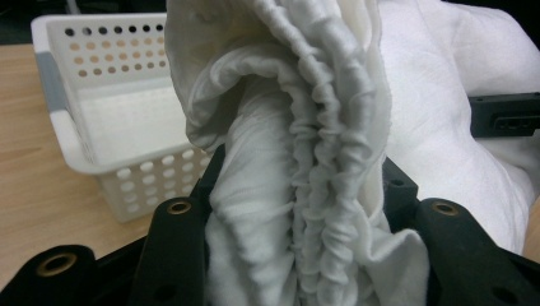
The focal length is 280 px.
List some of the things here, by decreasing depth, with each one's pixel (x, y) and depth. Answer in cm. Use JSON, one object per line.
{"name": "white plastic basket", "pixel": [116, 115], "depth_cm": 30.7}
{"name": "white cloth", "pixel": [303, 98], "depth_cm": 8.4}

